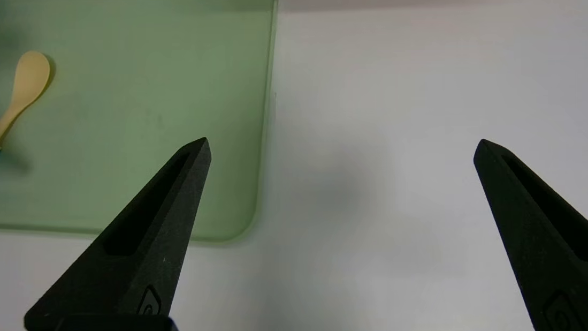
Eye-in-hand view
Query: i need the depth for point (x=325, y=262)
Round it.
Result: I'd estimate 28 cm.
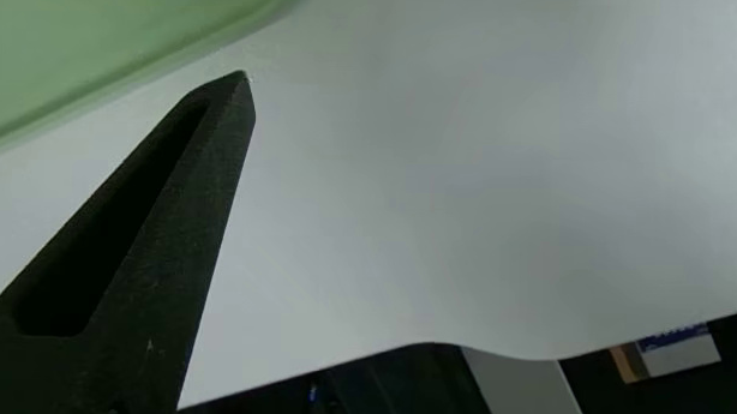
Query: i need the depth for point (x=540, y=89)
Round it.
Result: I'd estimate 27 cm.
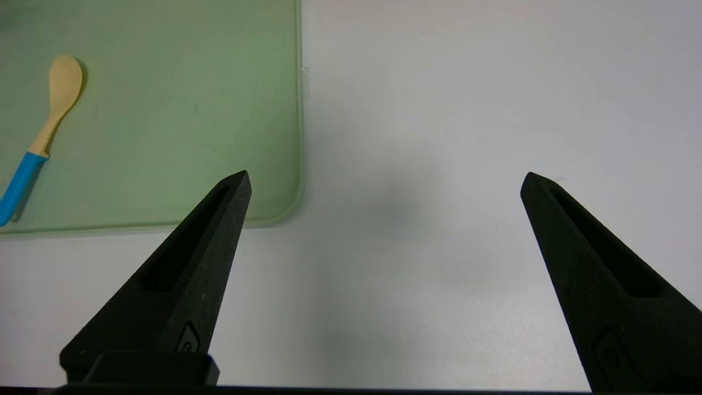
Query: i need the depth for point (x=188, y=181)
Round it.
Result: I'd estimate 33 cm.
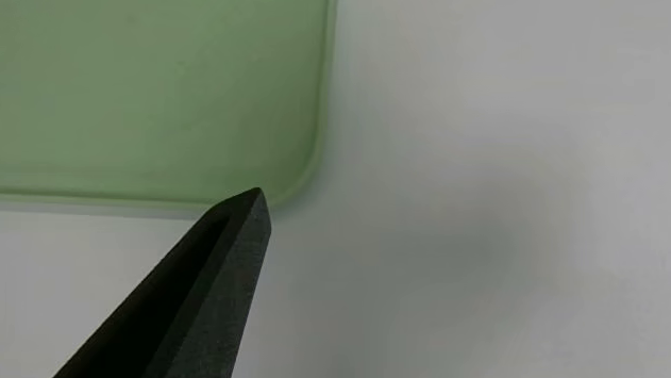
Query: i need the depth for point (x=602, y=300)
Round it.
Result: I'd estimate 28 cm.
